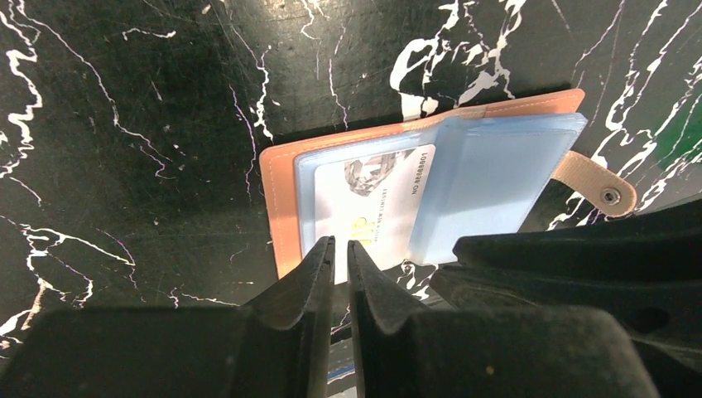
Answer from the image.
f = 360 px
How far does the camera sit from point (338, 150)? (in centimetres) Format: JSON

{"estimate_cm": 14.1}

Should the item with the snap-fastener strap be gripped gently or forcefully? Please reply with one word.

Gently

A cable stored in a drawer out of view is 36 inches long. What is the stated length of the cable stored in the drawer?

36 inches

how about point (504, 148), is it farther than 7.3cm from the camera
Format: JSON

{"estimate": true}

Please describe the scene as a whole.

An open holder with a tan cover and bluish plastic sleeves lies on a black surface with white marble-like veins. A white card is visible in one of the sleeves, and a strap with a metal snap extends from the right side. Dark gripper fingers reach in from the bottom of the view.

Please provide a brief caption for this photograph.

Open card holder on marbled surface

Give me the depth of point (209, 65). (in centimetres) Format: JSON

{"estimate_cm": 10.8}

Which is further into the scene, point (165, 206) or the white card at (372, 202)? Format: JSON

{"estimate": "white card at (372, 202)"}

